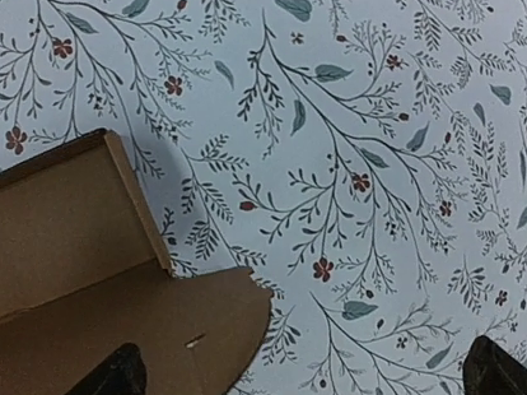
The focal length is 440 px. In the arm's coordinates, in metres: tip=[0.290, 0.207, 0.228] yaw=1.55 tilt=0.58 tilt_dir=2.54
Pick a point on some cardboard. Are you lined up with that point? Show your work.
Cardboard: at (33, 273)
Going straight down, the gripper lands at: (198, 232)
Gap right in the picture ≈ -0.123 m
Gap up in the picture ≈ -0.029 m
Picture right, in the arm's axes = (cos(yaw), sin(yaw)) = (cos(1.55), sin(1.55)) = (0.021, 1.000)
Picture up, in the arm's axes = (-sin(yaw), cos(yaw)) = (-1.000, 0.021)
Move = gap right · picture right + gap up · picture up = -0.123 · (0.021, 1.000) + (-0.029) · (-1.000, 0.021) = (0.026, -0.124) m
Target = tip + move = (0.290, 0.207) + (0.026, -0.124) = (0.316, 0.083) m
Distance to move = √(0.026² + (-0.124)²) = 0.127 m
Lined up (within 0.02 m)? 0.127 ≥ 0.02, so no
